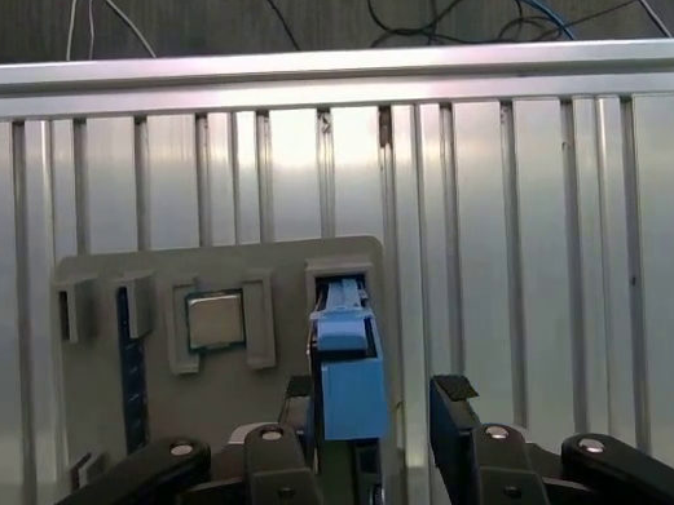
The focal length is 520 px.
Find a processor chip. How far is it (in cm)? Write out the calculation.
Position in the image: (214, 320)
Opposite edges: (213, 293), (217, 347)
Size in the image = √((217 - 213)² + (347 - 293)²) = 54 px
True size ≈ 3.3 cm
Distance = focal length · true size / size in the image = 520 · 3.3 / 54 = 31.8 cm
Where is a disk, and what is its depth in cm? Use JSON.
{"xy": [348, 367], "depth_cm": 17.3}
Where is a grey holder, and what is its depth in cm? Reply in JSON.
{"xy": [93, 395], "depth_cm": 32.2}
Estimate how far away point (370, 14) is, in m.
1.190
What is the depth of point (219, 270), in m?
0.323
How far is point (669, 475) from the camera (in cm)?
9.8
